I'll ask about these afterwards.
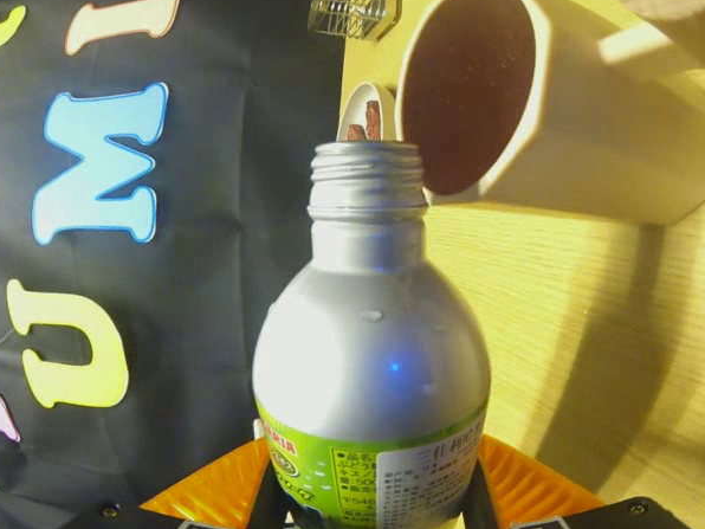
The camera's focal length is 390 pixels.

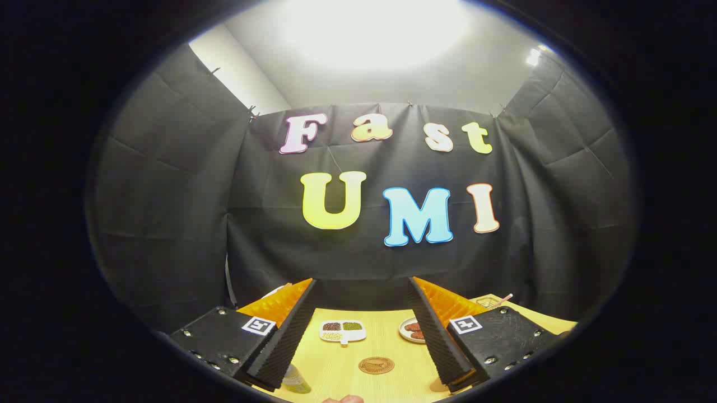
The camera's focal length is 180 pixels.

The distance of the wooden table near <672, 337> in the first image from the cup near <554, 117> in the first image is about 0.158 metres.
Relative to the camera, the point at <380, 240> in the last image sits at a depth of 0.812 metres.
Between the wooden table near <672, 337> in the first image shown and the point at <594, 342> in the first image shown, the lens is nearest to the wooden table near <672, 337> in the first image shown.
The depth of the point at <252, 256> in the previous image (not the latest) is 0.723 metres.
